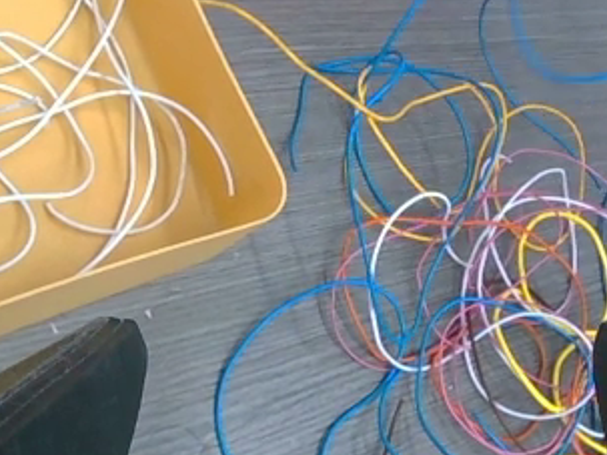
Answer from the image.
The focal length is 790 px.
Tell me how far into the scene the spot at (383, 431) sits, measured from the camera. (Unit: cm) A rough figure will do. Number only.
33
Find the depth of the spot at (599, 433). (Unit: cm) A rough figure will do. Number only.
39
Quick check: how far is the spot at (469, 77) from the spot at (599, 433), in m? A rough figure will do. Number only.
0.20
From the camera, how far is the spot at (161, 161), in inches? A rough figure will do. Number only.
13
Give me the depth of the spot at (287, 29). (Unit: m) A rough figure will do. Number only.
0.38
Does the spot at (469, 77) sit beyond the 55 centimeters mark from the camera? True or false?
false
